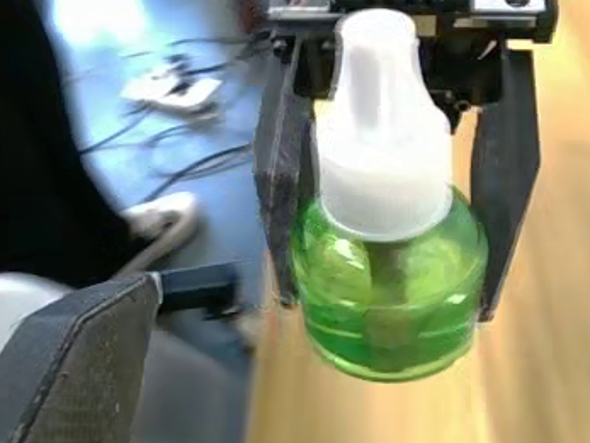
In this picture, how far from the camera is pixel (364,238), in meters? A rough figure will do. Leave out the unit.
0.13

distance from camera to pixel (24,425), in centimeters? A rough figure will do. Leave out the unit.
6

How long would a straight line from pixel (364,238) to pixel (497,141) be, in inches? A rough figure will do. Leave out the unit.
2

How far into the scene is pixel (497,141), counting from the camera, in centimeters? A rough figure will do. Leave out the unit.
16

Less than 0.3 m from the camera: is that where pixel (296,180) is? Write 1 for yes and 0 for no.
1

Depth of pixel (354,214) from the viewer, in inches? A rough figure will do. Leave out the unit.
5

